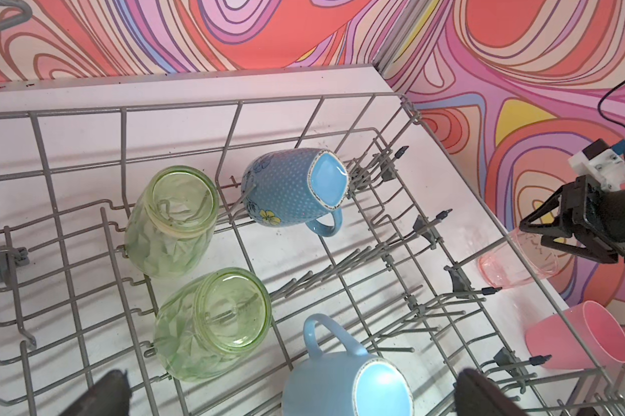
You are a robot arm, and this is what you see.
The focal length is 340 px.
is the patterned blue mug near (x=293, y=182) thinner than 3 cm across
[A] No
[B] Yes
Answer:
A
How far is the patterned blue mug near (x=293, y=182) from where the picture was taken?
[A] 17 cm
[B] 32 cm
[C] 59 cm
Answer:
B
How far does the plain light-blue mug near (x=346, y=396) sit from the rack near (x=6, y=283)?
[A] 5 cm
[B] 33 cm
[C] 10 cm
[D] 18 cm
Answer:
B
